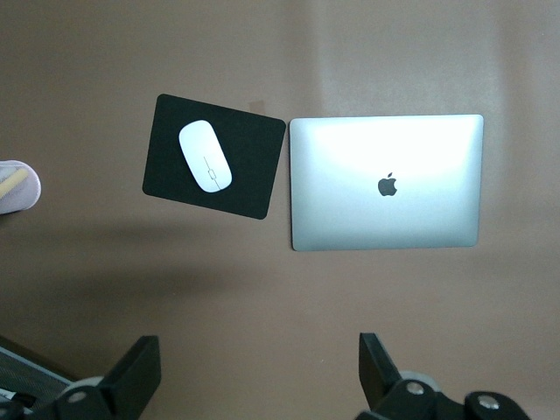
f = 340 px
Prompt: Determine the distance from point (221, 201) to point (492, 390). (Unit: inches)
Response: about 22.7 in

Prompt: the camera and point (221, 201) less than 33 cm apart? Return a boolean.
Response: false

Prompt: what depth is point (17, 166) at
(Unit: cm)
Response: about 52.7 cm

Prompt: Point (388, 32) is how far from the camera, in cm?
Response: about 51.1 cm

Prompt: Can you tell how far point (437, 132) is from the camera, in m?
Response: about 0.527 m

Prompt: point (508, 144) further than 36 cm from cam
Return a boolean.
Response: true

